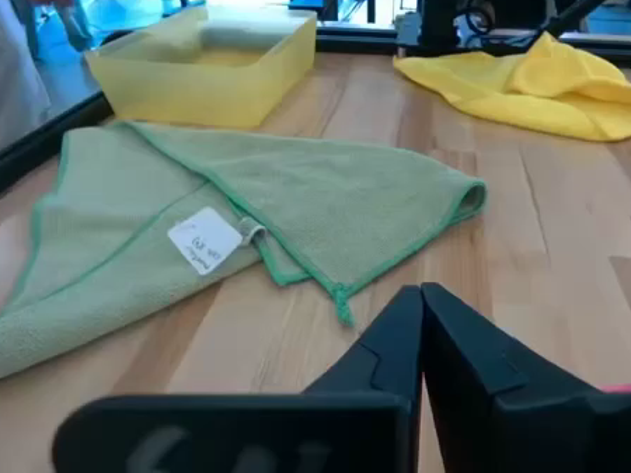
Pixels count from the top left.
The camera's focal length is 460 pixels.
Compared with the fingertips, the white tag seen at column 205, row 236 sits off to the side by one hundred twenty-five millimetres left.
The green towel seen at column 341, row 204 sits three hundred fifty-seven millimetres from the camera.
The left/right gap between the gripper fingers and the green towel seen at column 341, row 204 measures thirty-eight millimetres left.
